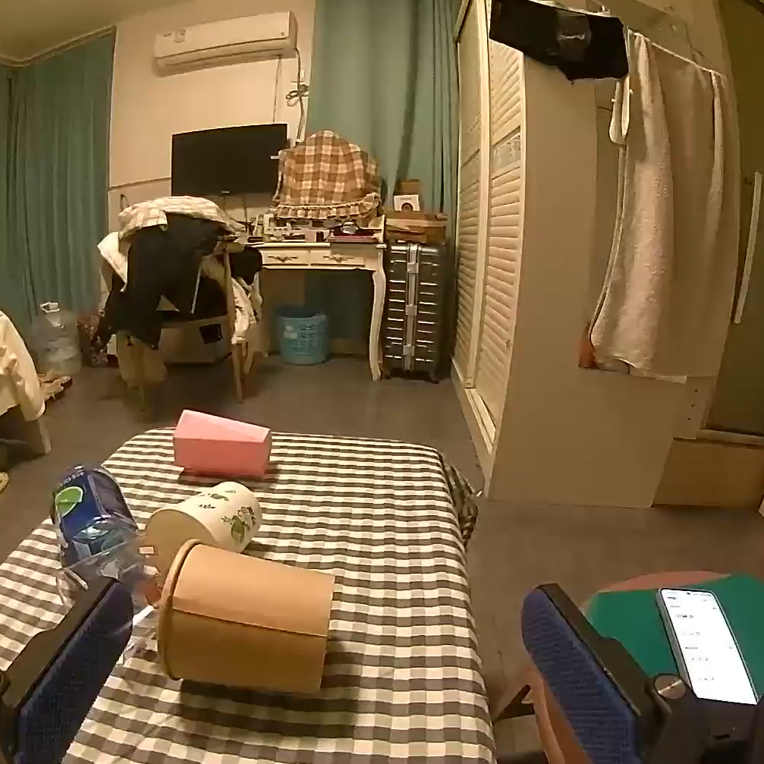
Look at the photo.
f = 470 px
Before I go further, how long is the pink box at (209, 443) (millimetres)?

101 millimetres

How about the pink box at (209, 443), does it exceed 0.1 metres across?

no

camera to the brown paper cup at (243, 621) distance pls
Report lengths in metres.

0.217 metres

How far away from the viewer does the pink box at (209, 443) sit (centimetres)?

46.2 centimetres

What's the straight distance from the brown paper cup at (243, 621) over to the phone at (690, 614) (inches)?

15.4 inches

